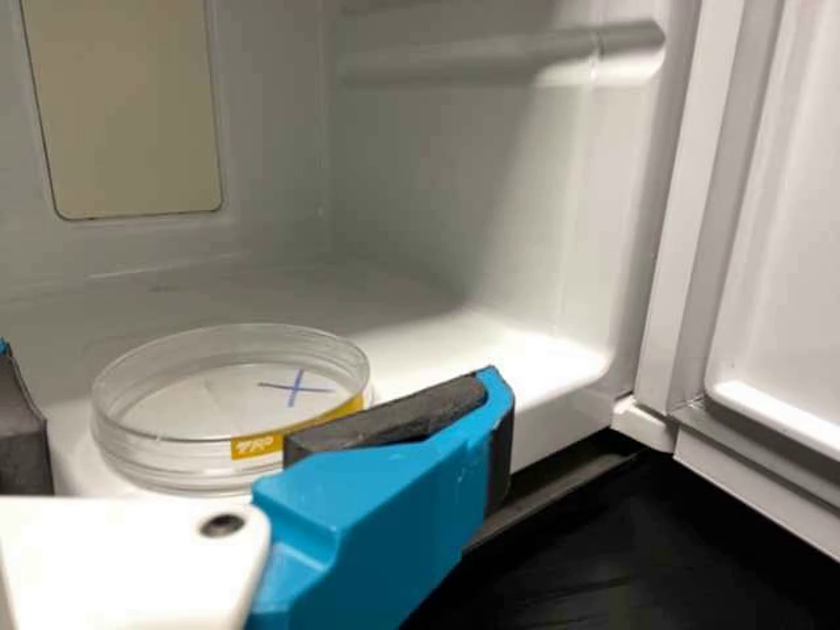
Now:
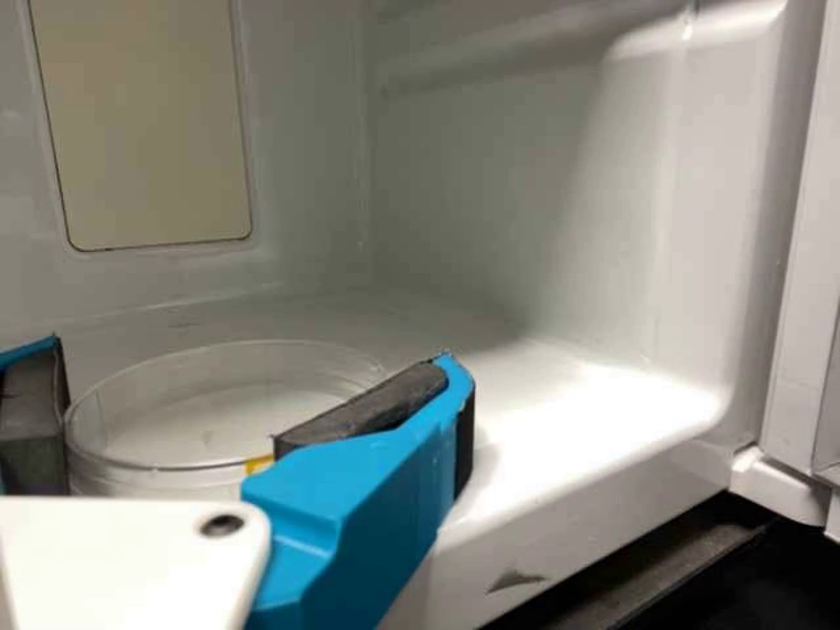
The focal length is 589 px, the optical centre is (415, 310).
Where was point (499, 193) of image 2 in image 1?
[445, 184]
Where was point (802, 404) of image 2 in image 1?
[663, 364]
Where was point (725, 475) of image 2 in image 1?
[608, 416]
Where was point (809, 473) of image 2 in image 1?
[665, 413]
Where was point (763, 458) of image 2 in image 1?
[635, 404]
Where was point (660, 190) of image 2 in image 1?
[569, 197]
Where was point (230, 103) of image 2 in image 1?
[203, 85]
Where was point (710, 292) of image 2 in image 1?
[602, 278]
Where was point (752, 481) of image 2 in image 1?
[627, 420]
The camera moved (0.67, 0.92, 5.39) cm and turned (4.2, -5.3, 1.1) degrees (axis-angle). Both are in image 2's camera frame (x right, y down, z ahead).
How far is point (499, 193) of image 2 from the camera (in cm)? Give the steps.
Match in image 1: (445, 184)
Lens distortion: small
Without the rotation = (445, 184) rotated by (-4.2, 5.3, -1.1) degrees = (497, 227)
Parallax in y = 227 - 193 = 34 px
Pixels from centre = 227 - 310 = -83 px
Depth = (focal length × move down - pixels from centre × move ahead) / parallax = (589 × 0.92 - (-83) × 5.39) / 34 = (541.88 - (-447.37)) / 34 = 989.25 / 34 = 29.1 cm
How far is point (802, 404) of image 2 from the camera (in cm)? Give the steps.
Match in image 1: (663, 364)
Lens distortion: small
Without the rotation = (663, 364) rotated by (-4.2, 5.3, -1.1) degrees = (734, 406)
Parallax in x = 734 - 802 = -68 px
Pixels from centre = 734 - 415 = 319 px
Depth = (focal length × move right - pixels from centre × move ahead) / parallax = (589 × 0.67 - 319 × 5.39) / (-68) = (394.63 - 1719.41) / (-68) = -1324.78 / (-68) = 19.5 cm
